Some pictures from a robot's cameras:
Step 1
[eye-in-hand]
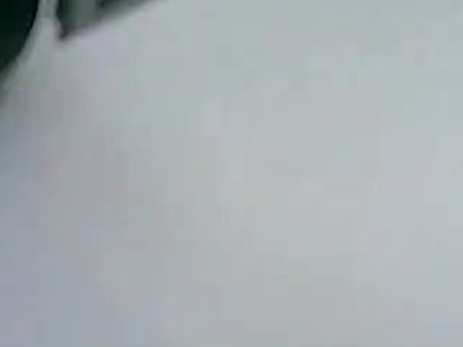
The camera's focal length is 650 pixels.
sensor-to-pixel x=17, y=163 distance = 0.18 m
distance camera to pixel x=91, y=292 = 0.18 m
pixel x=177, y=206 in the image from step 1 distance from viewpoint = 0.18 m
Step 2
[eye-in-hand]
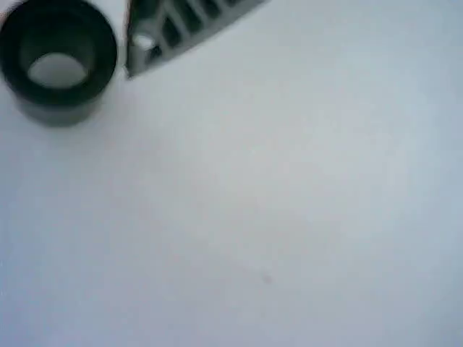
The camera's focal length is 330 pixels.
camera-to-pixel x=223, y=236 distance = 0.18 m
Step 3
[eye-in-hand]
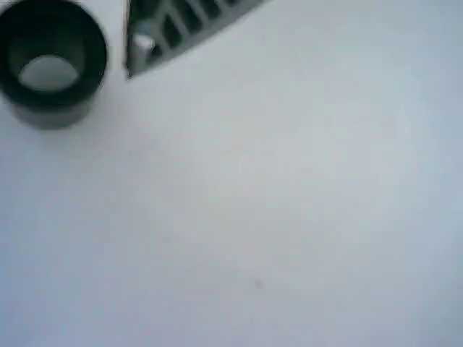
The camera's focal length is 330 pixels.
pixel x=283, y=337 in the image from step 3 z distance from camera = 0.18 m
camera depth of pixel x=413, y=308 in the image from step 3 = 0.18 m
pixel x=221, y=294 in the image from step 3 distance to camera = 0.18 m
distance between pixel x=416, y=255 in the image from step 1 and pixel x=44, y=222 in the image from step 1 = 0.10 m
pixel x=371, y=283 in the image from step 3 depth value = 0.18 m
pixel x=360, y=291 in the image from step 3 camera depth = 0.18 m
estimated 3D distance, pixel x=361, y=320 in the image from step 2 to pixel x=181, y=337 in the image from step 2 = 0.10 m
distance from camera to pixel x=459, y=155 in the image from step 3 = 0.18 m
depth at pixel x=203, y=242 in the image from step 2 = 0.18 m
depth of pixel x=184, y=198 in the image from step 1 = 0.18 m
